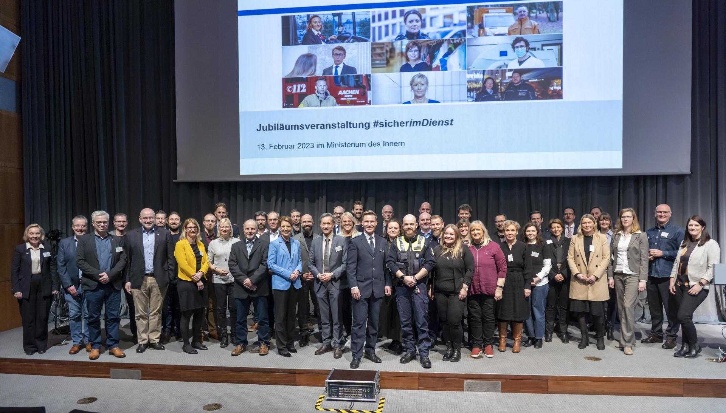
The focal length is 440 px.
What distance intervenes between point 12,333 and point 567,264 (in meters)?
6.55

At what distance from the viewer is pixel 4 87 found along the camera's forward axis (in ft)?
19.9

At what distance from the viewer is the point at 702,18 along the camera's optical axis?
5473 millimetres

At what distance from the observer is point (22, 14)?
6.35 m

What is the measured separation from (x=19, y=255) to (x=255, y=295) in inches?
95.6

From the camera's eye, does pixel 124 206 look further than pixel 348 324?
Yes

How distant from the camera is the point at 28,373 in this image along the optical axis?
13.8 ft

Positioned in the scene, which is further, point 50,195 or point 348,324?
point 50,195

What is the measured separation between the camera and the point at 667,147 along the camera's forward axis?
5219 millimetres

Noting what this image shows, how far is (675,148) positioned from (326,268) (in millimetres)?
4310

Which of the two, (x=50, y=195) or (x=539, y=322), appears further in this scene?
(x=50, y=195)

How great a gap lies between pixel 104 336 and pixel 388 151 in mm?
3881

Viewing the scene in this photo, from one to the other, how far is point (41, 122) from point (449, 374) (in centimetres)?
651

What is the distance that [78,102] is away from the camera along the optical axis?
653cm

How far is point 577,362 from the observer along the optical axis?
3.92m

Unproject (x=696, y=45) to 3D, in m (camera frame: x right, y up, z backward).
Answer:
(4.12, 1.99, -5.49)

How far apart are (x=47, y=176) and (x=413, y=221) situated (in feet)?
18.6

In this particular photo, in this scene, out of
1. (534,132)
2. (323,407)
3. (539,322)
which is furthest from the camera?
(534,132)

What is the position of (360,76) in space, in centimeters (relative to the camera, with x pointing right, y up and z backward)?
(-4, 164, -561)

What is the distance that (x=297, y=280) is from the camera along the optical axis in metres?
4.30

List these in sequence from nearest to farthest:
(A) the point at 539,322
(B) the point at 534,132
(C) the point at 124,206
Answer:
(A) the point at 539,322 → (B) the point at 534,132 → (C) the point at 124,206

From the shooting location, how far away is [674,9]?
17.0 feet

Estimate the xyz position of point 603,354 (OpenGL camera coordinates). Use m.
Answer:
(2.25, -1.38, -4.16)
